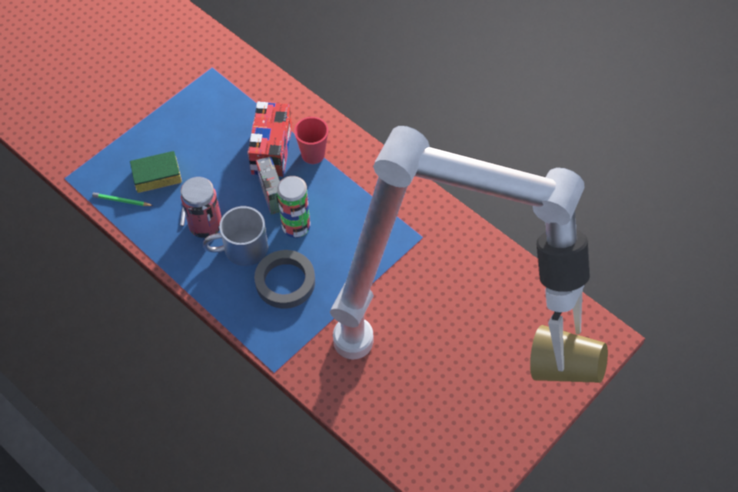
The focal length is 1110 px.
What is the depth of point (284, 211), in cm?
201.0
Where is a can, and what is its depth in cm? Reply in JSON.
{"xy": [294, 207], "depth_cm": 198.7}
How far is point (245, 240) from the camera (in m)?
2.08
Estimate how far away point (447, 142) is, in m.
3.26
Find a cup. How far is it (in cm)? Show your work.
Pixel: (311, 138)
Endpoints: (311, 117), (311, 163)
Apparent size = 163 - 117 = 46 px
Physical size ≈ 8.9 cm
Depth = focal length × physical size / apparent size = 1110 × 8.9 / 46 = 214.8 cm
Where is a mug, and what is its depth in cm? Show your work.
Pixel: (241, 237)
Endpoints: (229, 259), (252, 208)
Apparent size = √((252 - 229)² + (259 - 208)²) = 56 px
Physical size ≈ 10.3 cm
Depth = focal length × physical size / apparent size = 1110 × 10.3 / 56 = 204.2 cm
